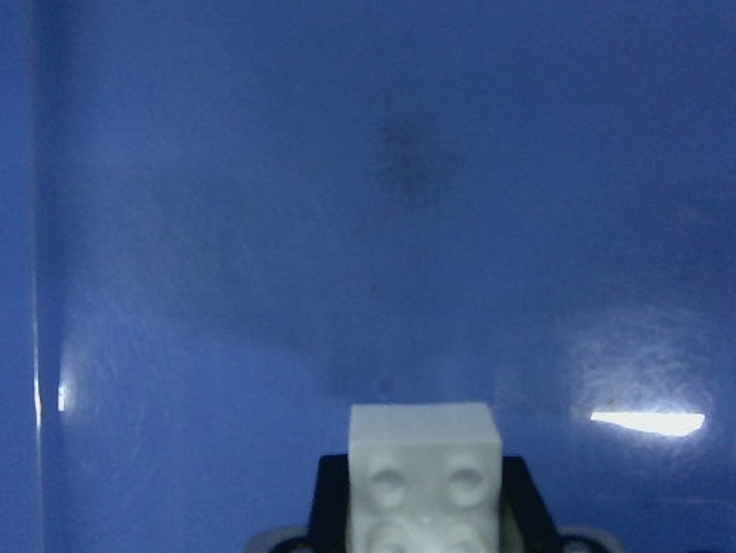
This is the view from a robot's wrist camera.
Prompt: i need the depth for point [250, 99]
Measure in mm. Answer in JSON.
Response: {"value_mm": 190}

Prompt: How far does point [146, 65] lie from the point of view of this shot? Measure in mm. Answer in JSON.
Response: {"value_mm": 191}

Prompt: Estimate the camera's range to point [257, 322]. Measure in mm. Answer in JSON.
Response: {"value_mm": 200}

Prompt: Let me know the depth of point [230, 129]. Measure in mm. Answer in JSON.
Response: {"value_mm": 192}

Prompt: Let me know the depth of point [294, 329]. Measure in mm. Answer in JSON.
Response: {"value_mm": 199}

Prompt: Find the distance between point [257, 322] and point [565, 141]. Measure in mm. Answer in JSON.
Response: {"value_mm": 104}

